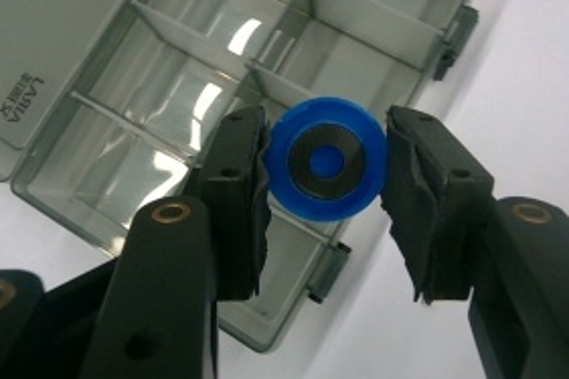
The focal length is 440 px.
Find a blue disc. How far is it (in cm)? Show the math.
Location: (324, 159)
Edge pixels: (326, 98), (326, 219)
Size in the image = 219 − 98 = 121 px
Real size ≈ 2.7 cm
Distance = focal length × real size ÷ size in the image = 440 × 2.7 ÷ 121 = 9.8 cm
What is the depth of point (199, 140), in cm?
22.4
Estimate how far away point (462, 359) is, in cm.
19.8
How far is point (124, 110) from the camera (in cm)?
22.9
